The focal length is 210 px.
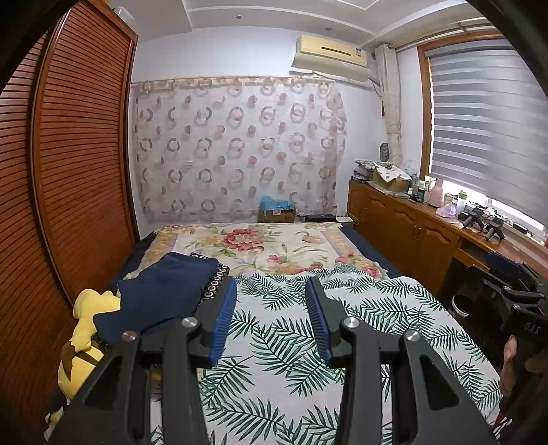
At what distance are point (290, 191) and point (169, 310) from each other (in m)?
1.997

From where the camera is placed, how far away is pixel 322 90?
1806mm

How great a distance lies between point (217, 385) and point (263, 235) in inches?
45.24

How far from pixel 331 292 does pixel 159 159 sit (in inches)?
78.89

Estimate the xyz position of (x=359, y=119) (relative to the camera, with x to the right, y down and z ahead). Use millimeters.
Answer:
(984, -1202, 1994)

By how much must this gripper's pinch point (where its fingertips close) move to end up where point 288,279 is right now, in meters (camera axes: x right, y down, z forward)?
(0.076, 0.197, 0.780)

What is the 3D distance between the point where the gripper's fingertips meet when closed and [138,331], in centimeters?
22.7

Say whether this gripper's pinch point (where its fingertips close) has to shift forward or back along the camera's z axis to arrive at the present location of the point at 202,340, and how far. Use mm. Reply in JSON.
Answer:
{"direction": "back", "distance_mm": 61}

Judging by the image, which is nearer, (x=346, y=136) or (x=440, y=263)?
(x=440, y=263)

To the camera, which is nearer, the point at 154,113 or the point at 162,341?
the point at 162,341

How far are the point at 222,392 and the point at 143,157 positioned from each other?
215.5 centimetres

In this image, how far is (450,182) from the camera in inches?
49.39

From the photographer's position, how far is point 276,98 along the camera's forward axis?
1.799 metres

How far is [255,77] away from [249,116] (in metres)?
0.425

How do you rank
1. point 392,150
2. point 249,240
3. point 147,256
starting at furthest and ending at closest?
point 392,150
point 249,240
point 147,256

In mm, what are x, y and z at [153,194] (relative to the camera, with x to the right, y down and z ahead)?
(-1214, -340, 1910)

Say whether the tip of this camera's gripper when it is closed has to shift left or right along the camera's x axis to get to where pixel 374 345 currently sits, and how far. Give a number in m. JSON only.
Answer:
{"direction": "right", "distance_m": 0.038}

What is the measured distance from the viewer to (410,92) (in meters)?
1.457

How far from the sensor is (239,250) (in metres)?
1.194

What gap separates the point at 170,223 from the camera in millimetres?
2048

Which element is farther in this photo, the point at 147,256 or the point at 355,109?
the point at 355,109

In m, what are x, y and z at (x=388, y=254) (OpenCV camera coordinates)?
(1.043, 0.244, 1.671)

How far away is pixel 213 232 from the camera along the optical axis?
4.551 ft

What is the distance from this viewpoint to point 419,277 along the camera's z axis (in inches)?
50.19

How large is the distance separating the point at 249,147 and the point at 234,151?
145 mm

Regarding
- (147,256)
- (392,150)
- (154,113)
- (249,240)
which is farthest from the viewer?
(392,150)

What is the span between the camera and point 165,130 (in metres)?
1.705
